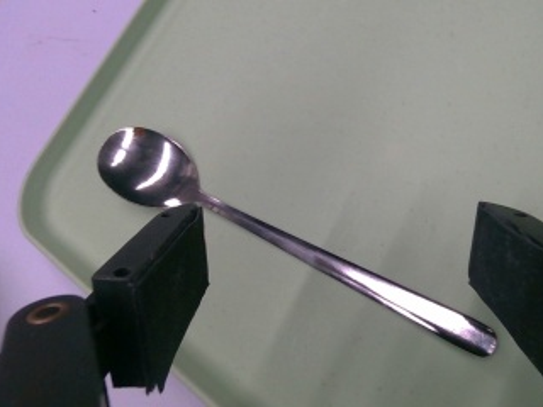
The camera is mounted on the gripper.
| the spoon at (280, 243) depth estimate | 5.9 inches. |
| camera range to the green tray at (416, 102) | 5.7 inches. |
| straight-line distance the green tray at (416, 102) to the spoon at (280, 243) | 3.1 inches. |
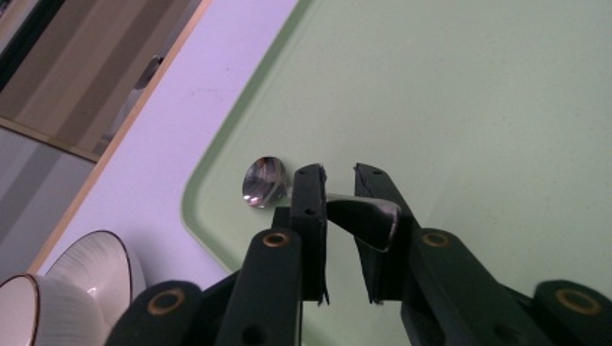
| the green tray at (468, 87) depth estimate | 6.4 inches. |
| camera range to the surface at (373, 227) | 3.3 inches. |
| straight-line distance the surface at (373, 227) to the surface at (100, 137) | 56.8 inches. |
